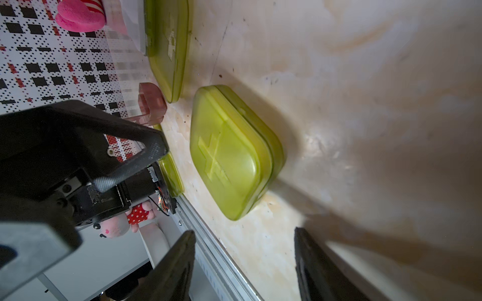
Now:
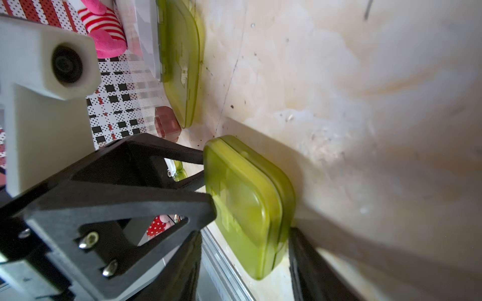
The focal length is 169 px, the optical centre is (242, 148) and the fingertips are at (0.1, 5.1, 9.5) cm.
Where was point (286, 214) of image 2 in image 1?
[274, 171]
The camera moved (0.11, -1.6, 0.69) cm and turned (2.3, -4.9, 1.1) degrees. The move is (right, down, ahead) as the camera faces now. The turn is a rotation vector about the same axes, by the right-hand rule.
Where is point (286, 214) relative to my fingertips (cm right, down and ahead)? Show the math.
Same point in image 1: (274, 171)
Lens distortion: small
Corrected for the turn = (274, 171) rotated by (-2.3, 4.9, -1.1) degrees = (290, 178)
Parallax in y = 178 - 214 = -36 px
Pixels from centre = 178 - 148 = 30 px
Depth = (focal length · move down - pixels from centre · move ahead) / parallax = (169 · (-1.6) - 30 · 0.69) / (-36) = (-270.4 - 20.7) / (-36) = -291.1 / (-36) = 8.1 cm
Right of the camera ≈ 2.1 cm
Down from the camera ≈ 3.0 cm
From the fingertips = (right, down, depth) - fingertips = (2.1, 3.0, 8.1) - (0.1, 5.1, 9.5) = (2.0, -2.1, -1.4) cm
If I closed now, would that point be between the fingertips? no
